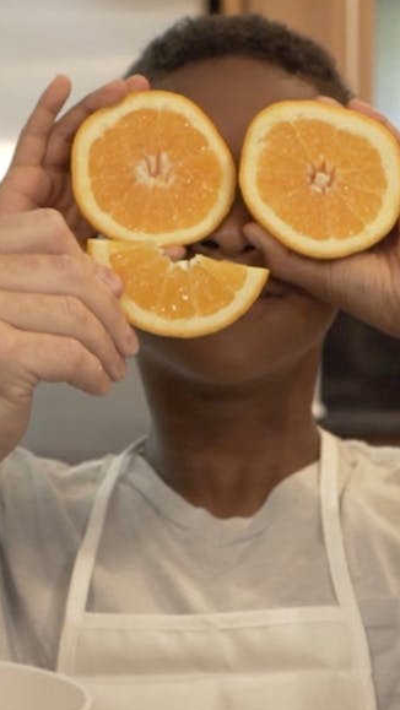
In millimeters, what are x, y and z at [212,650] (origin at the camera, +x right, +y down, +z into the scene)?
(9, 210, 1150)

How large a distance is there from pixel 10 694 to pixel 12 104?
1795mm

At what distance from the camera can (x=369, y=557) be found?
1196 millimetres

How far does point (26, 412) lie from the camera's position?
994 millimetres

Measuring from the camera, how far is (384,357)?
8.98 ft

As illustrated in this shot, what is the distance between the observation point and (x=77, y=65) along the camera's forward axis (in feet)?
7.88

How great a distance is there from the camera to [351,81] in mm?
2622

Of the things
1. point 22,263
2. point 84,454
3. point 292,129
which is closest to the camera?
point 22,263

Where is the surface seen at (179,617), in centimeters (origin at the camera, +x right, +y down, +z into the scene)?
(-1, 19, 115)

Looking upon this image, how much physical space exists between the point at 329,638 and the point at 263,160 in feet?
1.12

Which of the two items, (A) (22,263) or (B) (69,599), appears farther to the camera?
(B) (69,599)

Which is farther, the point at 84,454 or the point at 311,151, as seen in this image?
the point at 84,454

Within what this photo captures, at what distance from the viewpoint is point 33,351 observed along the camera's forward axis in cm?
94

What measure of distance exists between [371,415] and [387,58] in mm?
633

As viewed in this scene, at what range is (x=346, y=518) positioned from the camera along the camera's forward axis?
48.0 inches

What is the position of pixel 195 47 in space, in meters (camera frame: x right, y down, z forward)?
(0.00, -0.24, 1.24)

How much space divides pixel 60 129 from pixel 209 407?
0.24 metres

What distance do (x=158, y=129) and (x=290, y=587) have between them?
0.35m

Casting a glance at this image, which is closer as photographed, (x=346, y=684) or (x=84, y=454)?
(x=346, y=684)

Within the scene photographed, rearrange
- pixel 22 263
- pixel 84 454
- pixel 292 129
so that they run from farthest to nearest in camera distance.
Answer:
1. pixel 84 454
2. pixel 292 129
3. pixel 22 263

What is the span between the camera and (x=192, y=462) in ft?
4.08

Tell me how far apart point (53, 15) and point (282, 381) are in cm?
133

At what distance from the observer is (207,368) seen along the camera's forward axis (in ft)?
3.78
